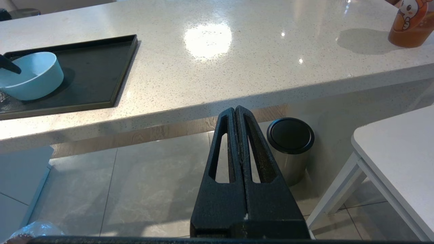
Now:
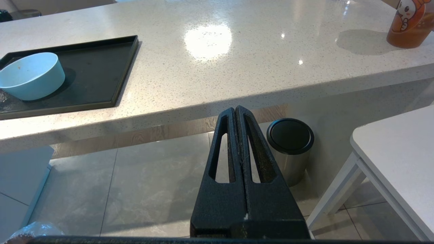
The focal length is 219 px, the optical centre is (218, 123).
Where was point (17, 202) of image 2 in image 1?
[16, 202]
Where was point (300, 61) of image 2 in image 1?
[301, 61]
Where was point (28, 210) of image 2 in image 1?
[28, 209]
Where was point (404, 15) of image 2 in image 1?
[406, 14]
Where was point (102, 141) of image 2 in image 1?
[102, 140]
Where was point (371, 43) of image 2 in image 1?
[372, 42]
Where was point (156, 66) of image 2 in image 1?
[155, 66]
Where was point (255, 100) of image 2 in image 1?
[255, 100]
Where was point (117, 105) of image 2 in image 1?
[116, 105]
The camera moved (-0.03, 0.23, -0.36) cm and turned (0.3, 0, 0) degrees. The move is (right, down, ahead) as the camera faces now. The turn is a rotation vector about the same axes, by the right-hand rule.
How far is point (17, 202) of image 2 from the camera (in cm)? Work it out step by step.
Same point in image 1: (16, 202)
Lens distortion: small
With the camera's turn undone = (16, 202) rotated by (-0.3, 0, 0) degrees = (16, 203)
Parallax in x = 16 - 17 = -1 px, too small to triangulate
Estimated depth ≈ 104.1 cm
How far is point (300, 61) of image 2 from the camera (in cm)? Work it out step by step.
Same point in image 1: (301, 61)
Lens distortion: small
With the camera's turn undone = (301, 61) rotated by (-0.3, 0, 0) degrees = (301, 62)
Parallax in x = 301 - 300 = 1 px, too small to triangulate
Estimated depth ≈ 43.9 cm
